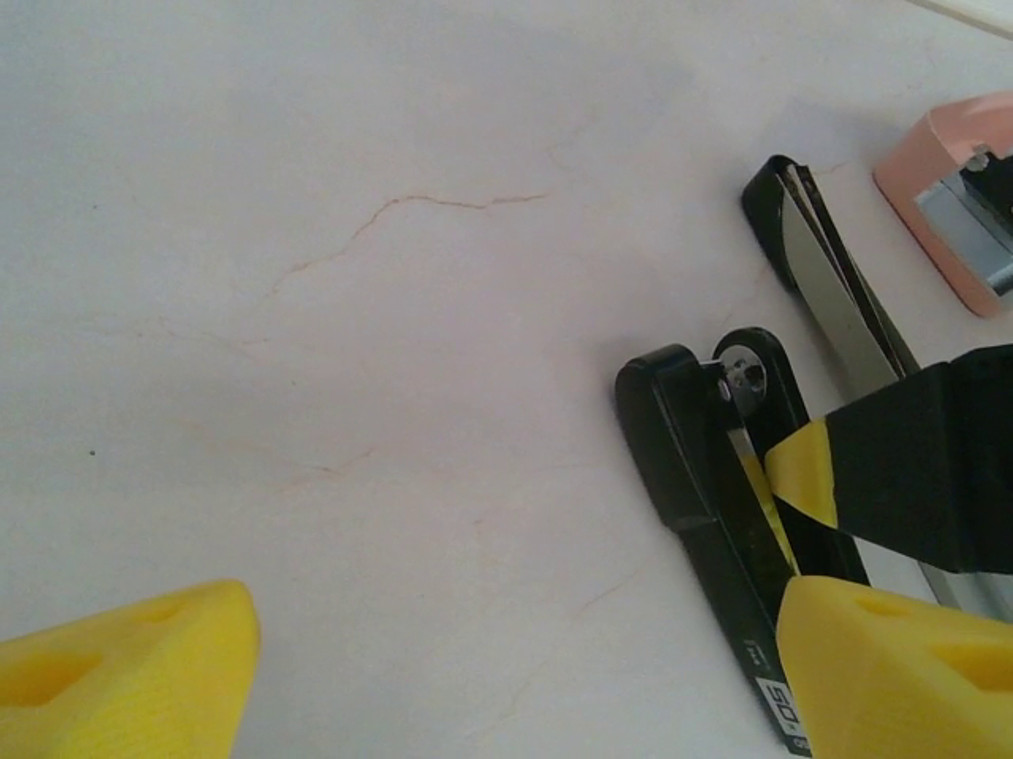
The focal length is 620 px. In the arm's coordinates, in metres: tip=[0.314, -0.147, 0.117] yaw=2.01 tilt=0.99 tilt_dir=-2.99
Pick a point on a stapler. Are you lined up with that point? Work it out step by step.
Stapler: at (944, 181)
Going straight down, the gripper lands at: (378, 654)
Error right in the image ≈ 0.140 m
Error up in the image ≈ 0.129 m
Image right, in the arm's axes = (cos(yaw), sin(yaw)) = (cos(2.01), sin(2.01)) = (-0.425, 0.905)
Image up, in the arm's axes = (-sin(yaw), cos(yaw)) = (-0.905, -0.425)
Move = error right × image right + error up × image up = 0.140 × (-0.425, 0.905) + 0.129 × (-0.905, -0.425) = (-0.176, 0.072) m
Goal = tip + move = (0.314, -0.147) + (-0.176, 0.072) = (0.138, -0.075) m
Length of the move = √((-0.176)² + 0.072²) = 0.190 m
Lined up (within 0.02 m)? 0.190 ≥ 0.02, so no
